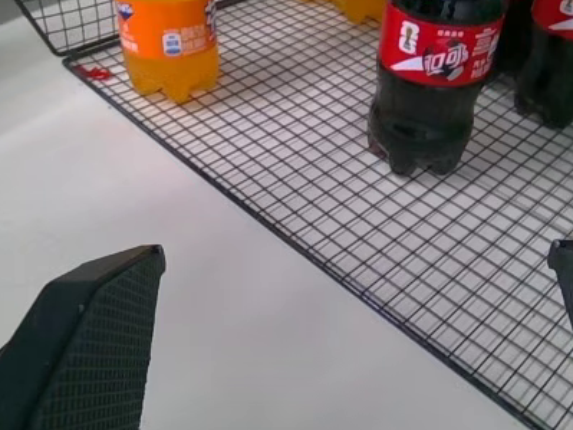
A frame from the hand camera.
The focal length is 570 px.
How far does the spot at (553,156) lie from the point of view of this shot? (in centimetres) 35.5
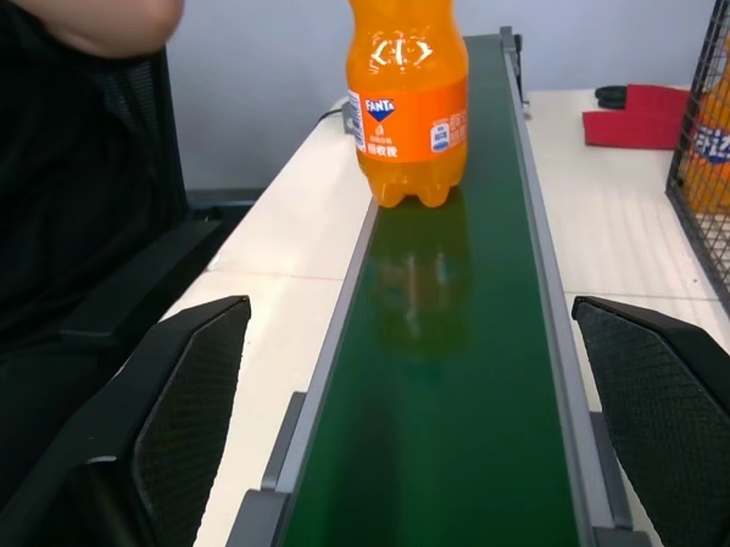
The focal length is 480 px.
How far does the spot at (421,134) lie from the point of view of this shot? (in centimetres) 21.7
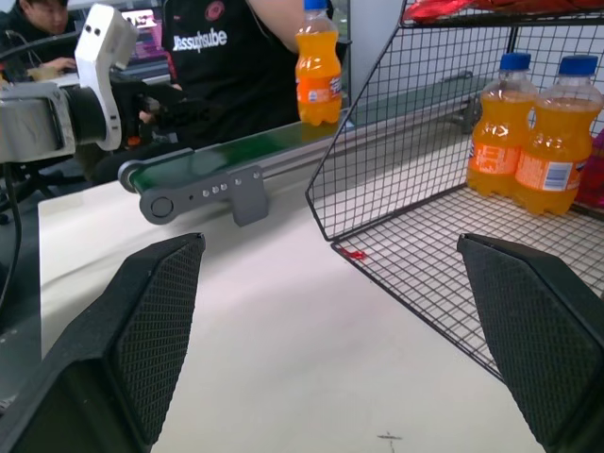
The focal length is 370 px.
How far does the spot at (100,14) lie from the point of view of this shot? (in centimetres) 30.6
